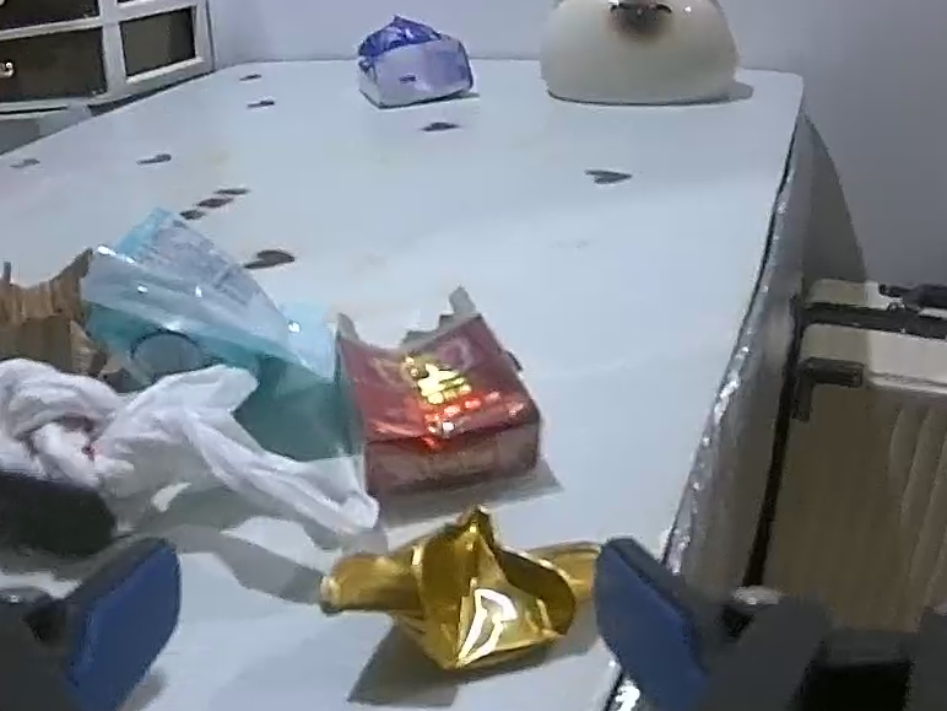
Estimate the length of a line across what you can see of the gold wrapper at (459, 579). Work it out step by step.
Actual size ≈ 3.8 cm
Edges: (440, 526), (492, 666)
Apparent size = √((492 − 440)² + (666 − 526)²) = 149 px
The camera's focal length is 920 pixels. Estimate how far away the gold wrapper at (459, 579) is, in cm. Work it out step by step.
Distance = focal length × actual size ÷ apparent size = 920 × 3.8 ÷ 149 = 23.5 cm
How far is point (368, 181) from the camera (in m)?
0.614
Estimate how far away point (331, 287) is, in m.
0.447
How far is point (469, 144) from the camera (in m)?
0.681
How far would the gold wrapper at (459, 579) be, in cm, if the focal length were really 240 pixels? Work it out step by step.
Distance = focal length × actual size ÷ apparent size = 240 × 3.8 ÷ 149 = 6.1 cm
